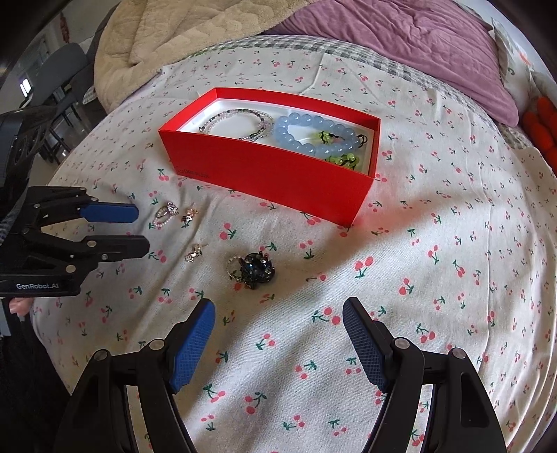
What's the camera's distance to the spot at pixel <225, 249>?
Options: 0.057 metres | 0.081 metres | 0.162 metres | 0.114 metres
0.162 metres
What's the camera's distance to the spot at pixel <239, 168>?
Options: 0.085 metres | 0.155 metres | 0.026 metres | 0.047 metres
0.155 metres
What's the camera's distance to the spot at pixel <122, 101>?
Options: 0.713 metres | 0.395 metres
0.395 metres
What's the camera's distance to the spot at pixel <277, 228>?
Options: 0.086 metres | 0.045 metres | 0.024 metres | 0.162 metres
0.162 metres
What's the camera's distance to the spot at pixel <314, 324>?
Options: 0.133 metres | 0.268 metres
0.133 metres
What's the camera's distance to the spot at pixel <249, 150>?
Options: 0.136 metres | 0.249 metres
0.136 metres
